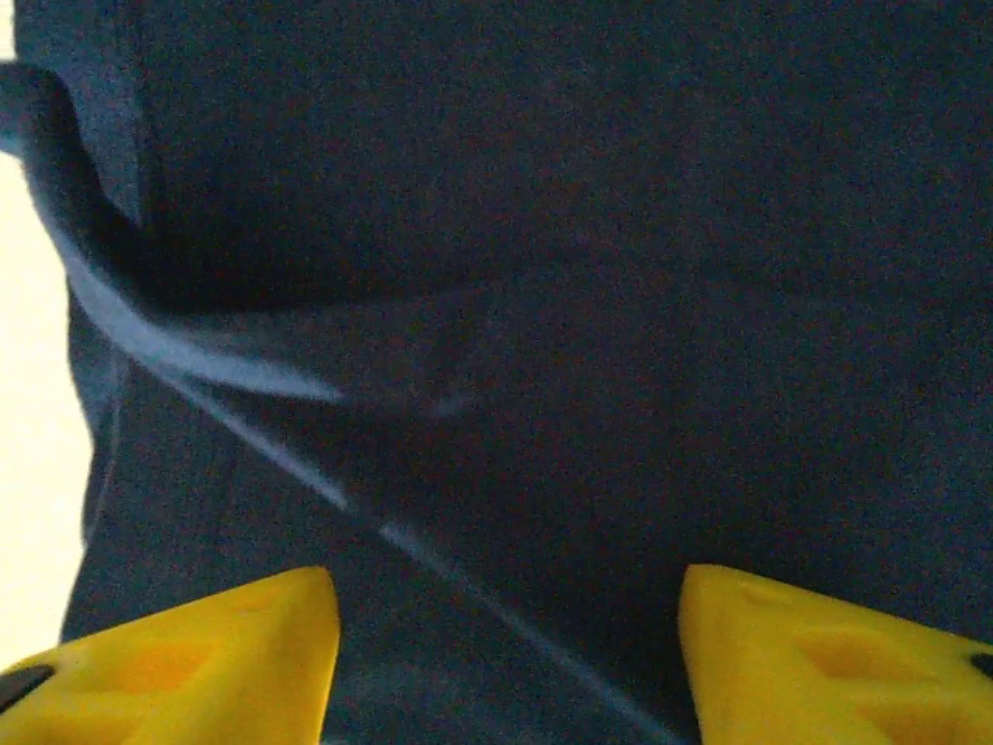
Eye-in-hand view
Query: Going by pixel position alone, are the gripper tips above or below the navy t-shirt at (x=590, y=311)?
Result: below
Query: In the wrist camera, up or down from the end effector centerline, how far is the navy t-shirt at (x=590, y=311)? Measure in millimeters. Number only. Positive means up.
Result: +43
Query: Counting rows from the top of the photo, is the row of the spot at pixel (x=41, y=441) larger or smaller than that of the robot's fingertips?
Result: smaller
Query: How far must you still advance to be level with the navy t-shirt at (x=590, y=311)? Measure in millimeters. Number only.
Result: 11
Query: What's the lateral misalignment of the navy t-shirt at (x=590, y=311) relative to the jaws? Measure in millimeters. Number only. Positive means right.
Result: +11
